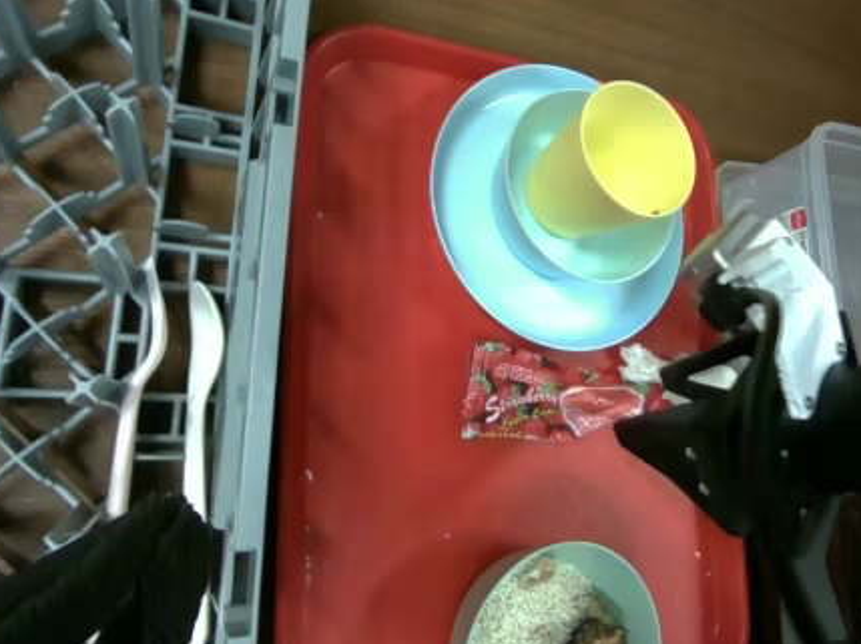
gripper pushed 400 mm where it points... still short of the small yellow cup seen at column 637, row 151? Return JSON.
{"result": false}

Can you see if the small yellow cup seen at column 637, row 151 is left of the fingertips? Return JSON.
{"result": false}

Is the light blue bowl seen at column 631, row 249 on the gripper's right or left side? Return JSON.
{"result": "right"}

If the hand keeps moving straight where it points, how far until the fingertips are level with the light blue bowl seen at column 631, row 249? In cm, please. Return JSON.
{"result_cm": 30.2}

